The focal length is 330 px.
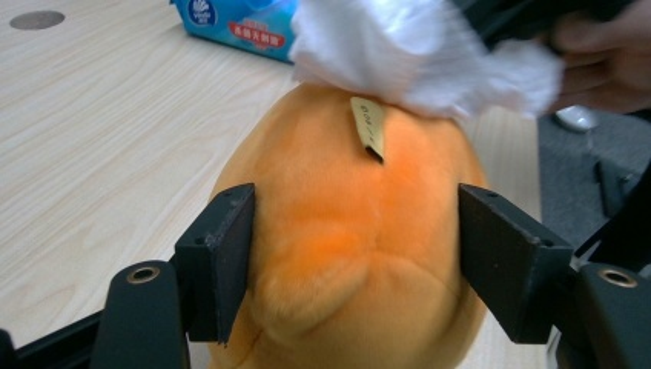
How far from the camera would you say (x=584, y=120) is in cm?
130.3

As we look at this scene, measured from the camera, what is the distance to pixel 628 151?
4.118ft

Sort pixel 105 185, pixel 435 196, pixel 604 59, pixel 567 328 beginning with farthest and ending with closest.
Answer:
1. pixel 105 185
2. pixel 604 59
3. pixel 435 196
4. pixel 567 328

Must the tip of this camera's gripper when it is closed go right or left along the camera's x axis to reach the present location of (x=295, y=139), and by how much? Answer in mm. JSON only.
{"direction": "left", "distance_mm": 18}

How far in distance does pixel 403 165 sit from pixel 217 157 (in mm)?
184

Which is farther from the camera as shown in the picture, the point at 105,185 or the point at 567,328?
the point at 105,185

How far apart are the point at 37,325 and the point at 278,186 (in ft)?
0.519

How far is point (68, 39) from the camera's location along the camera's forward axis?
0.336 m

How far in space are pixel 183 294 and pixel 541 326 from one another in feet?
0.247

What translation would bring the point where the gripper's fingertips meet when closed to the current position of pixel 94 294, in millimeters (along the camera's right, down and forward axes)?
(-129, 49, 57)

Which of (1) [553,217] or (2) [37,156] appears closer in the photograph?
(2) [37,156]

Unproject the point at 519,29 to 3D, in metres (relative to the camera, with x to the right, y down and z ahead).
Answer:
(0.062, -0.049, 0.105)

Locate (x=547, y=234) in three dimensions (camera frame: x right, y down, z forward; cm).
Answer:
(4.8, 1.1, 7.1)

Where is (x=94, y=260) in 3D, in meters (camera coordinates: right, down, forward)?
(-0.128, 0.042, 0.183)

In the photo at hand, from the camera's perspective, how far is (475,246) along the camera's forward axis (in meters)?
0.088

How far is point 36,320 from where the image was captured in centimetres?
16.1

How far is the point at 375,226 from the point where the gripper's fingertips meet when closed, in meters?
0.032

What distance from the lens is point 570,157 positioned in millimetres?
1207

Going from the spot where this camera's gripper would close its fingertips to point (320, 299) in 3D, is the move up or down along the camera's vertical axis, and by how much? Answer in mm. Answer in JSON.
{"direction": "down", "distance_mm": 18}

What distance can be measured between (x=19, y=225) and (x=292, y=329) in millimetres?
208

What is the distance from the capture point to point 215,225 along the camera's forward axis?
73mm

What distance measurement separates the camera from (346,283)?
0.076 meters

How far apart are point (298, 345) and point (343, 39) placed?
0.090 meters

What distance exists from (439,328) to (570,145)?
1.490 metres

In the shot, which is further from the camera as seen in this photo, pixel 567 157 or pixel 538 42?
pixel 567 157

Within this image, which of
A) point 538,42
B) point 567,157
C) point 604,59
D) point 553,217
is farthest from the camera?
point 567,157

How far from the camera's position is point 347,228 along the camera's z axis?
0.082 m
